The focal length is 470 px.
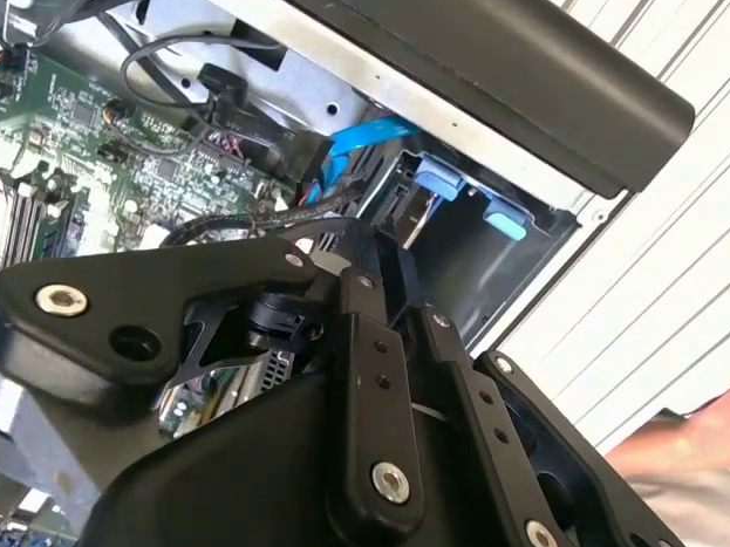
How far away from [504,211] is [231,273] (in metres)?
0.11

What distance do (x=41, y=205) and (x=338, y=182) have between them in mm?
221

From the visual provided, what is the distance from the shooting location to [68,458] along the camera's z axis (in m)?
0.06

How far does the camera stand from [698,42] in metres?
0.28

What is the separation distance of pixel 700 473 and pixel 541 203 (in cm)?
56.7

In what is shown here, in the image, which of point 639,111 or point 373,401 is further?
point 639,111

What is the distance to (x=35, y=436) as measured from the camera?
63mm

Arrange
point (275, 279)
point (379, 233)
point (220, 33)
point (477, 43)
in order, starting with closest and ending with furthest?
point (275, 279), point (477, 43), point (379, 233), point (220, 33)

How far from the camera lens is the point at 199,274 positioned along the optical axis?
0.09m

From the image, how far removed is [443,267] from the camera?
262mm

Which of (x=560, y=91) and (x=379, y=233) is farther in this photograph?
(x=379, y=233)

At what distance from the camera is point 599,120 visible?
14.4 cm

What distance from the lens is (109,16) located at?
0.872ft

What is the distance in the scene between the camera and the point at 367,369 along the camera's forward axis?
3.34 inches

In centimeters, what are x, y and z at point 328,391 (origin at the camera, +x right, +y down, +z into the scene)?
(-0.7, 2.2, 8.6)

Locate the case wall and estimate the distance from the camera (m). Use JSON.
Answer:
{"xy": [302, 89], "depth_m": 0.209}

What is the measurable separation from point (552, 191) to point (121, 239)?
30.2 cm

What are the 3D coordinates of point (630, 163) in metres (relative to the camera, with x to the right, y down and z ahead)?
(0.085, -0.035, 0.149)
